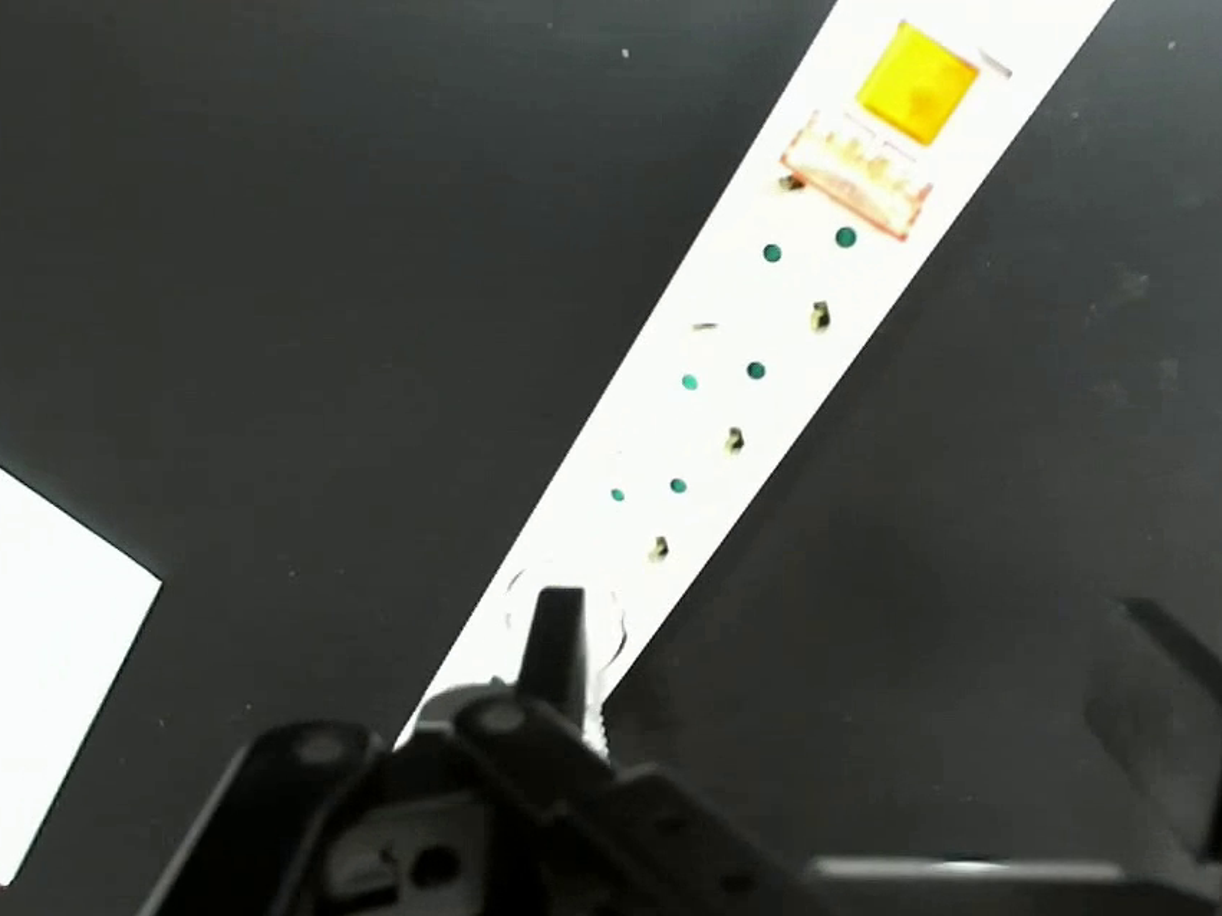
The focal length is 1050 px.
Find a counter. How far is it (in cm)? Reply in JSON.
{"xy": [300, 287], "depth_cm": 33.8}
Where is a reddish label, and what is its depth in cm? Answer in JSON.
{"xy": [860, 173], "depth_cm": 25.5}
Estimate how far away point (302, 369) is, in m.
0.350
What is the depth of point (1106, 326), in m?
0.287
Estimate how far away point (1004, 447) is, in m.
0.309
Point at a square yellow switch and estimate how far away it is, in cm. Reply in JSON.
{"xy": [919, 83], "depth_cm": 24.1}
